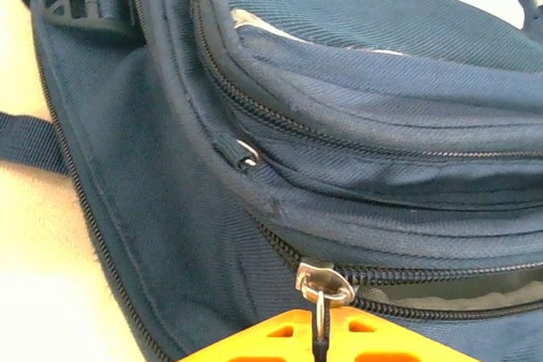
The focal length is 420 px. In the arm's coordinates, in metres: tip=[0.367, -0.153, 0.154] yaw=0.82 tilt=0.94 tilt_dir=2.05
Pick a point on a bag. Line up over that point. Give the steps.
Bag: at (405, 102)
Spot straight below the gripper: (204, 340)
Gap right in the picture ≈ 0.018 m
Gap up in the picture ≈ 0.055 m
Picture right, in the arm's axes = (cos(yaw), sin(yaw)) = (cos(0.82), sin(0.82)) = (0.682, 0.731)
Picture up, in the arm's axes = (-sin(yaw), cos(yaw)) = (-0.731, 0.682)
Move = gap right × picture right + gap up × picture up = 0.018 × (0.682, 0.731) + 0.055 × (-0.731, 0.682) = (-0.028, 0.051) m
New position = tip + move = (0.367, -0.153) + (-0.028, 0.051) = (0.339, -0.102) m
Length of the move = √((-0.028)² + 0.051²) = 0.058 m
Already lined up (within 0.02 m)? 0.058 ≥ 0.02, so no
